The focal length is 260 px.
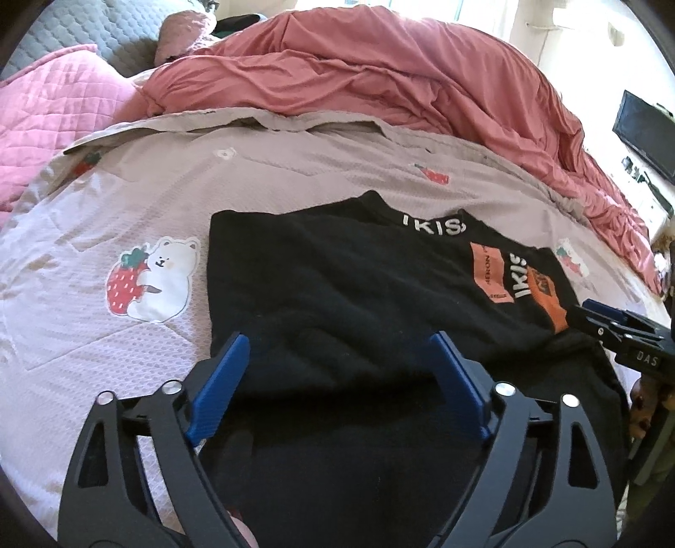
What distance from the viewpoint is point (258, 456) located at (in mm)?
94

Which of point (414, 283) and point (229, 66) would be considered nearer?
point (414, 283)

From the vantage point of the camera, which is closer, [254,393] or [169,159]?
[254,393]

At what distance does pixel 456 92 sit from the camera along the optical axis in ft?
1.490

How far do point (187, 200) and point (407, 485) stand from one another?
299mm

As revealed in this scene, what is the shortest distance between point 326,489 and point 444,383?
74 millimetres

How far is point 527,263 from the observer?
241 mm

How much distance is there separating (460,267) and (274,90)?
439mm

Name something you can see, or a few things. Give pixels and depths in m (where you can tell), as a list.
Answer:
- rumpled red duvet [380, 84]: 0.444 m
- pink quilted pillow [51, 106]
- black sweater [338, 295]: 0.155 m
- beige bedspread [127, 211]: 0.208 m
- dark screen [646, 131]

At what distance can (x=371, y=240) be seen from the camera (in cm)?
19.9

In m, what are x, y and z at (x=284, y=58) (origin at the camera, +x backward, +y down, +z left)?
(-0.396, -0.431, 0.108)

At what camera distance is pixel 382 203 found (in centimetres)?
26.7

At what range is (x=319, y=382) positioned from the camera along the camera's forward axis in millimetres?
118

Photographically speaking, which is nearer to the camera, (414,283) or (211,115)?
(414,283)

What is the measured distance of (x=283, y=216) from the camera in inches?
7.95

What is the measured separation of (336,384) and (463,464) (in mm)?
89

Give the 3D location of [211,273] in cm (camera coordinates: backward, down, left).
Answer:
(-16.3, 0.3, 8.6)

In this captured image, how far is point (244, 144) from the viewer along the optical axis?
1.125 feet
